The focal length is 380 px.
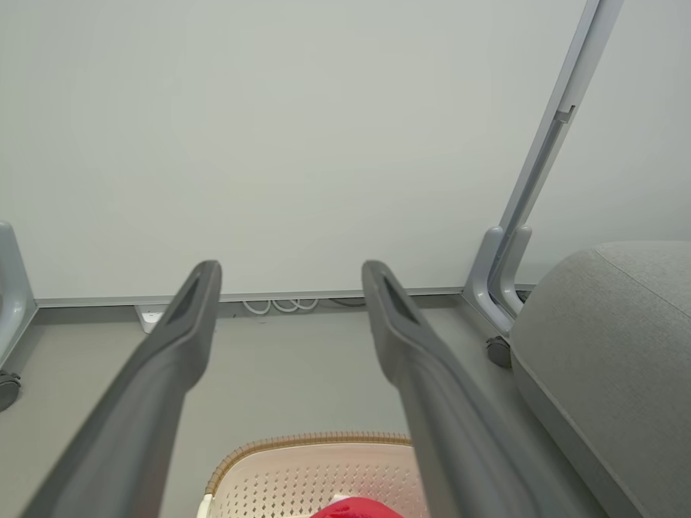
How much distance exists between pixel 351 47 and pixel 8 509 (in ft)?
2.575

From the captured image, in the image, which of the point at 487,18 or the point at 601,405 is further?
the point at 487,18

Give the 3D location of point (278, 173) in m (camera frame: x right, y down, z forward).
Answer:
(-0.117, -0.147, 0.636)

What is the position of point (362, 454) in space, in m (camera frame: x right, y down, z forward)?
(0.020, 0.236, 0.466)

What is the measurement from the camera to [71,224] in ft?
1.884

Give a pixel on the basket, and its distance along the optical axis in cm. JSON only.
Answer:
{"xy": [305, 472], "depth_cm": 45.9}

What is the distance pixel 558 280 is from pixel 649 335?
0.154 m

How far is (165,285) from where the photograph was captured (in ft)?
2.256

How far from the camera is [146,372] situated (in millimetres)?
68

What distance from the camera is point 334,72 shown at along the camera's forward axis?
57.4cm

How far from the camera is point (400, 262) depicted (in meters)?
0.824

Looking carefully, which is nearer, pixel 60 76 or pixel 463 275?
pixel 60 76

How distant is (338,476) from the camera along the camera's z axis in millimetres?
477

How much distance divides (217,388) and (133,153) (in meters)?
0.416

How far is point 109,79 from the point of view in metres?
0.484

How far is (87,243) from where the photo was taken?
0.599m

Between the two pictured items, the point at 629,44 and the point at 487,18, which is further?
the point at 629,44

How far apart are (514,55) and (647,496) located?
651 mm
